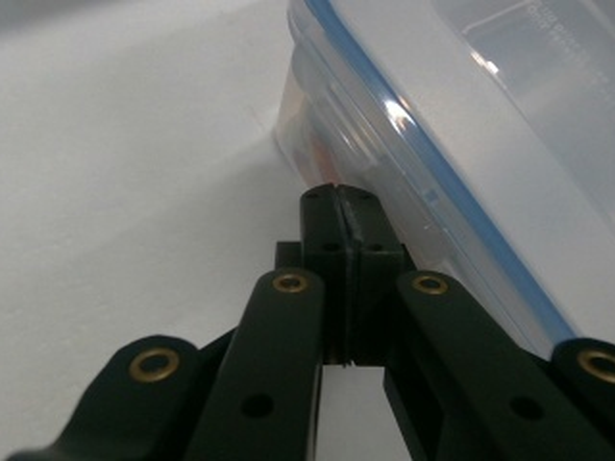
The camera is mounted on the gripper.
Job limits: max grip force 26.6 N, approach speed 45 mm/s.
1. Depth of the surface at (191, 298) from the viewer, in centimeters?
12.8
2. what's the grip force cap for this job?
The grip force is capped at 26.6 N.
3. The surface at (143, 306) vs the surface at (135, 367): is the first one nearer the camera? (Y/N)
N
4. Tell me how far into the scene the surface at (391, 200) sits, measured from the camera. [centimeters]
10.7
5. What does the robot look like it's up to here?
It seems to be handling or approaching the clear plastic container, though the exact goal isn't clear.
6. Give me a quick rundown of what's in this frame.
A black two-finger gripper with brass-colored rings at its joints comes in from the bottom, with its fingers closed together. On the right is a clear plastic container with a blue strip along its rim, partly cut off by the frame. Everything sits over a plain whitish surface.
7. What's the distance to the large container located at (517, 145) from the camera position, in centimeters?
17.5
